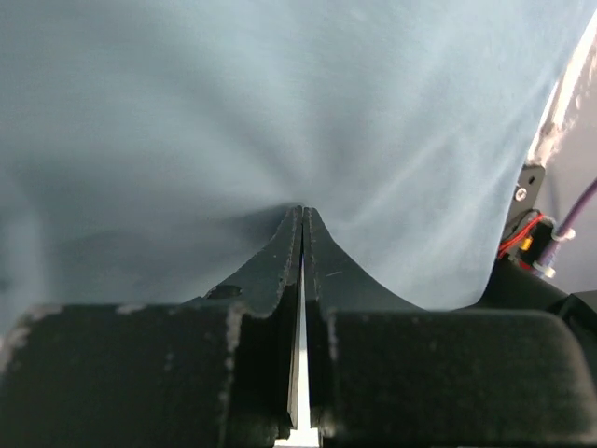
[request] Estimate depth: the surface at (x=582, y=63). Answer in m. Leave out the unit.
[reply] 0.255
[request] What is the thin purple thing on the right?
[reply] A cable
[request] Which is nearest the camera out of the surface at (x=476, y=24) and the surface at (x=33, y=101)?
[reply] surface at (x=33, y=101)
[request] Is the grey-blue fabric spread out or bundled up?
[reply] Spread out, slightly wrinkled
[request] Tell me: the blue cloth at (x=281, y=93) or the surface at (x=132, y=41), which is nearer the camera?
[reply] surface at (x=132, y=41)
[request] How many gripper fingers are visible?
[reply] There are two gripper fingers.
[request] Now determine: the surface at (x=352, y=114) or the surface at (x=88, y=255), which is farther from the camera?
[reply] surface at (x=352, y=114)
